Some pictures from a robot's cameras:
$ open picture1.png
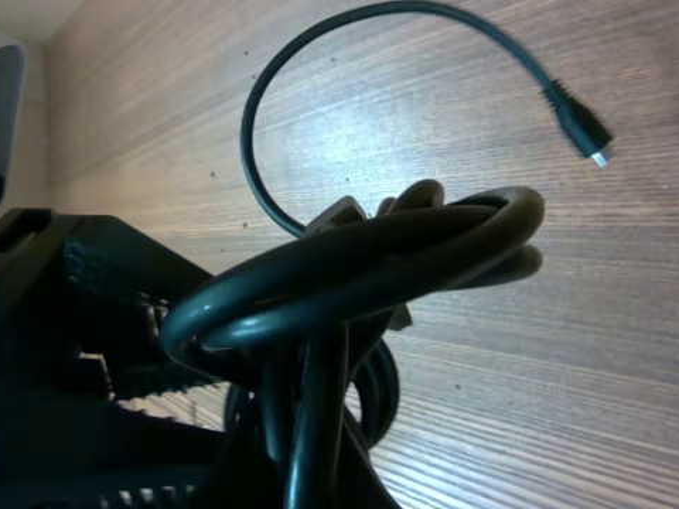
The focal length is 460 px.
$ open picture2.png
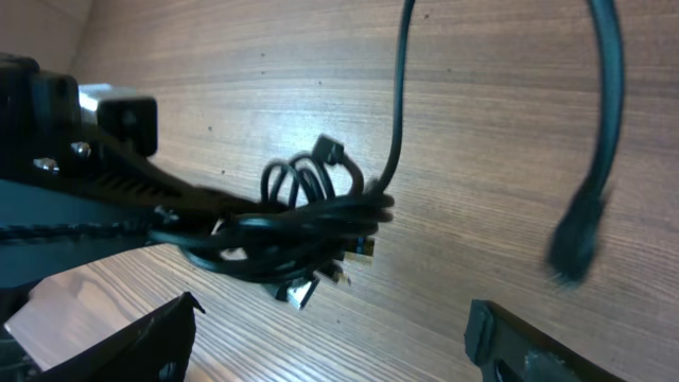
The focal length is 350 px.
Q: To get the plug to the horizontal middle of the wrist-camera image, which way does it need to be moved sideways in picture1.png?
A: left
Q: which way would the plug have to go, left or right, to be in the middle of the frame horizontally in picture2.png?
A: left
